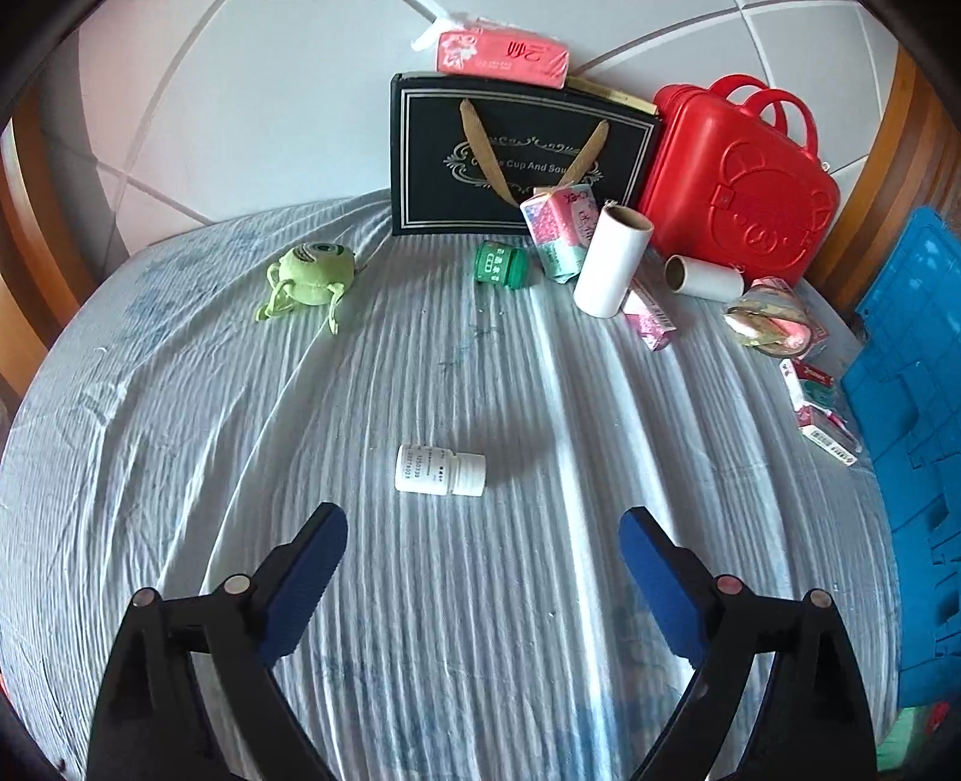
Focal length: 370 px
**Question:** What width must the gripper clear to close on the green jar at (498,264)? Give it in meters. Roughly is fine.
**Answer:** About 0.05 meters, judging by the image.

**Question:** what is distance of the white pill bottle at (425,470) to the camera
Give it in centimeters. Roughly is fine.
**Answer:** Somewhere near 20 centimeters.

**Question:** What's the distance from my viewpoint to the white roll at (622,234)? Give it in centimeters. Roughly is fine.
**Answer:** I'd estimate 25 centimeters.

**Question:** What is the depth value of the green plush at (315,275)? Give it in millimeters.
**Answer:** 260 millimeters, roughly.

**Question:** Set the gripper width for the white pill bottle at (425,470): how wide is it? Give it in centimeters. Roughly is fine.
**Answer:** Roughly 3 centimeters.

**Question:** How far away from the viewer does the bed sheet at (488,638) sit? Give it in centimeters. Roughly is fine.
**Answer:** Roughly 17 centimeters.

